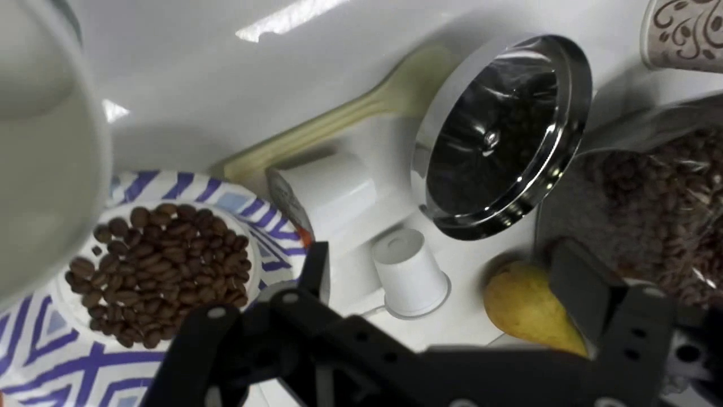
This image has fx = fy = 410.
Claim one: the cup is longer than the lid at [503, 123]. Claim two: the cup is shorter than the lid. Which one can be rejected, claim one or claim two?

Claim one

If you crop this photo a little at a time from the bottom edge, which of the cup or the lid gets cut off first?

The cup

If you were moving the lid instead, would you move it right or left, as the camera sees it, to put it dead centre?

Left

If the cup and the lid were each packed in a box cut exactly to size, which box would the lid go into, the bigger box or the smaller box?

The bigger box

